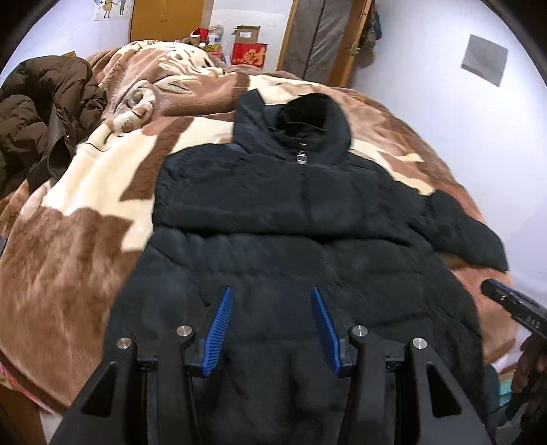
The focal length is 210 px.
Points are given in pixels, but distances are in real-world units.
**Question:** Can you measure pixel (176, 300) to pixel (324, 90)?
**Answer:** 892 mm.

**Question:** Can you measure pixel (171, 245) to pixel (404, 110)?
**Answer:** 2071 mm.

**Question:** Can you measure pixel (185, 90) to pixel (190, 109)?
**Answer:** 67 mm.

**Question:** Is pixel (171, 245) nearer than 140 mm to the camera or not? Reply YES or NO.
**Answer:** NO.

**Question:** How much farther from the viewer is pixel (404, 110) than pixel (185, 90)?
**Answer:** 877 mm.

**Question:** At what distance from the camera does pixel (324, 90) appear?
**Answer:** 697 mm.

**Question:** I need to know: is pixel (190, 109) over 770 mm from the camera? Reply YES or NO.
**Answer:** NO.

**Question:** which is deeper pixel (296, 87) or pixel (176, 300)
**Answer:** Pixel (296, 87).

